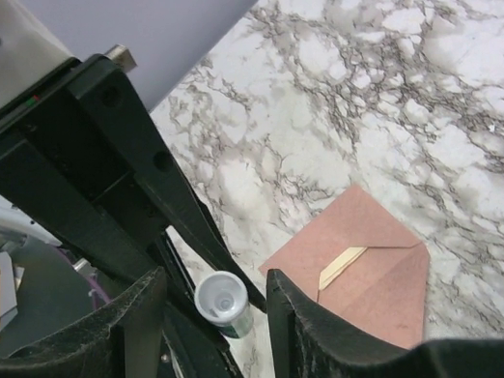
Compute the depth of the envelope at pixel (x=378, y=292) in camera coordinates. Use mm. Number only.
411
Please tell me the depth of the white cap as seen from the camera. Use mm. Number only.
149
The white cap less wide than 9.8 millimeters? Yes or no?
no
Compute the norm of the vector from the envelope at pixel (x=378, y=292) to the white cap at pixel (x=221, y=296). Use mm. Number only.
313
